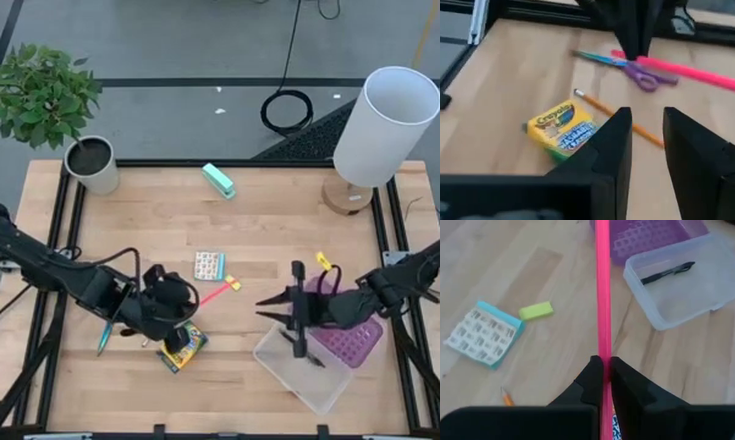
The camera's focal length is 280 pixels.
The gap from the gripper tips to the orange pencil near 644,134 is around 302 mm.
